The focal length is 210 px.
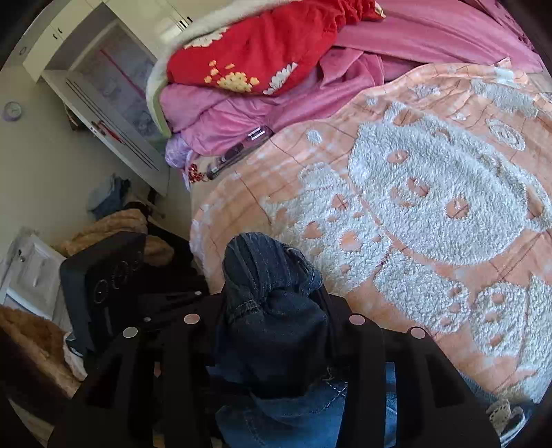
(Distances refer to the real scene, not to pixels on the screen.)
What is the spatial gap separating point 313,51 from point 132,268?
0.413 metres

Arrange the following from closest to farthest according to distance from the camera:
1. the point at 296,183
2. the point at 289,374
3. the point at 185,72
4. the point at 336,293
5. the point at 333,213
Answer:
1. the point at 289,374
2. the point at 336,293
3. the point at 333,213
4. the point at 296,183
5. the point at 185,72

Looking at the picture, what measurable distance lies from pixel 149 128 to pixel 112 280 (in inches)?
111.58

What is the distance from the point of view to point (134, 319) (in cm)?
11.8

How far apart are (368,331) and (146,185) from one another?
2187 mm

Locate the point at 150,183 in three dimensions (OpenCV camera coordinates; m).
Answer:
(-1.167, -0.403, 1.735)

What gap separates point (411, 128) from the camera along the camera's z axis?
19.6cm

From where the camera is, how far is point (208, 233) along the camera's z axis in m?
0.296

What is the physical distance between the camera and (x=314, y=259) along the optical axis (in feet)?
0.611

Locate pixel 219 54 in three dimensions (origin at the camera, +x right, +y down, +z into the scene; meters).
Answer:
(-0.111, -0.353, 0.316)

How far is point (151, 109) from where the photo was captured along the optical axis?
17.75 inches

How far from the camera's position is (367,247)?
0.170 meters

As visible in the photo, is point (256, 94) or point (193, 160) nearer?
point (256, 94)

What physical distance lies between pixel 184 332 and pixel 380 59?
0.489 m

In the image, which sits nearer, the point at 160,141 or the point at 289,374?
the point at 289,374

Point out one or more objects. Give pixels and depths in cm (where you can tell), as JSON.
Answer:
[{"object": "white cabinet", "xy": [53, 43]}, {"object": "jeans", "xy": [272, 296]}, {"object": "red flowered quilt", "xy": [262, 59], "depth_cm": 30.7}]

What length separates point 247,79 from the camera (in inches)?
12.82

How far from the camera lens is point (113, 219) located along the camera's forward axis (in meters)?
0.737
